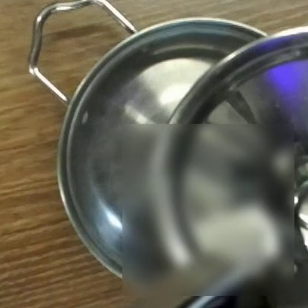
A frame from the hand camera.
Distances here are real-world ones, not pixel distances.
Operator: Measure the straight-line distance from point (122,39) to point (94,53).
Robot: It comes to 0.5 in.
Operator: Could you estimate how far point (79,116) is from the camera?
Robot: Roughly 8.0 in.
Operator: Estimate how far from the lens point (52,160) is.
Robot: Approximately 8.9 in.
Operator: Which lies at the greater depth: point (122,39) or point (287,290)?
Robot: That's point (122,39).
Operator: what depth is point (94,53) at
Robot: Looks like 8.8 in.
